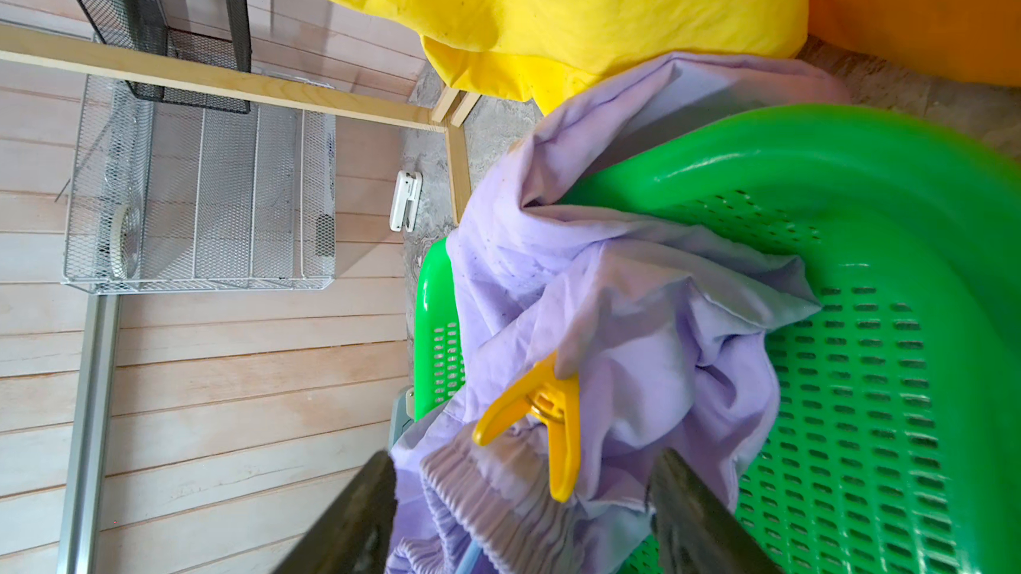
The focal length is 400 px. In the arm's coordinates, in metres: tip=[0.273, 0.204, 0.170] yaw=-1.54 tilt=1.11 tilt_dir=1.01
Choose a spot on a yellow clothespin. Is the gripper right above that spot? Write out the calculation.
Yellow clothespin: at (543, 396)
Going straight down, the gripper lands at: (833, 384)
Offset right in the image ~ -0.023 m
Offset up in the image ~ 0.009 m (as if seen from straight overhead; perspective puts the point's pixel below the landing spot)
Image right, in the arm's axes = (cos(yaw), sin(yaw)) = (cos(-1.54), sin(-1.54)) = (0.031, -1.000)
Image up, in the arm's axes = (-sin(yaw), cos(yaw)) = (1.000, 0.031)
Move = offset right * image right + offset up * image up = -0.023 * (0.031, -1.000) + 0.009 * (1.000, 0.031) = (0.008, 0.023) m
Goal = tip + move = (0.273, 0.204) + (0.008, 0.023) = (0.281, 0.227) m
Length of the move = sqrt(0.008**2 + 0.023**2) = 0.024 m
Lined up (within 0.02 m)? 0.024 >= 0.02, so no
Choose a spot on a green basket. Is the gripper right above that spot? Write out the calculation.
Green basket: at (929, 482)
Going straight down, the gripper lands at: (833, 384)
Offset right in the image ~ 0.029 m
Offset up in the image ~ -0.028 m
Image right, in the arm's axes = (cos(yaw), sin(yaw)) = (cos(-1.54), sin(-1.54)) = (0.031, -1.000)
Image up, in the arm's axes = (-sin(yaw), cos(yaw)) = (1.000, 0.031)
Move = offset right * image right + offset up * image up = 0.029 * (0.031, -1.000) + (-0.028) * (1.000, 0.031) = (-0.027, -0.030) m
Goal = tip + move = (0.273, 0.204) + (-0.027, -0.030) = (0.246, 0.174) m
Length of the move = sqrt((-0.027)**2 + (-0.030)**2) = 0.040 m
Lined up (within 0.02 m)? 0.040 >= 0.02, so no
